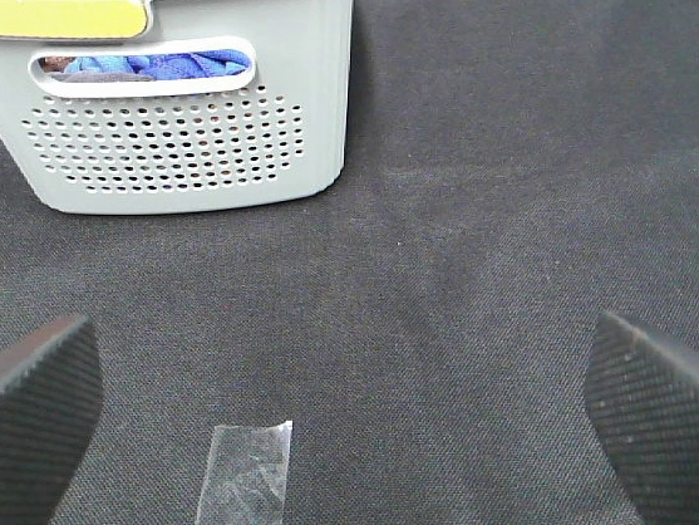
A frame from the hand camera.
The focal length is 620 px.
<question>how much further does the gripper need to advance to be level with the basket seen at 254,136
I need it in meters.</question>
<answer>approx. 0.288 m</answer>
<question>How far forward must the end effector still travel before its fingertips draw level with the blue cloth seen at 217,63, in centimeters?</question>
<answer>approx. 34.2 cm</answer>
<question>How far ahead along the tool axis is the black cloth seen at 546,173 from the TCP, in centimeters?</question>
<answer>approx. 34.8 cm</answer>
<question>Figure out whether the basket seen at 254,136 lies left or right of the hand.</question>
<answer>left</answer>
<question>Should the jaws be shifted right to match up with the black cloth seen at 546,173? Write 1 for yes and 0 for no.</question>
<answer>1</answer>
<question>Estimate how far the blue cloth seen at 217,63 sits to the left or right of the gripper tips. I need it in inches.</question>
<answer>left: 3.4 in</answer>
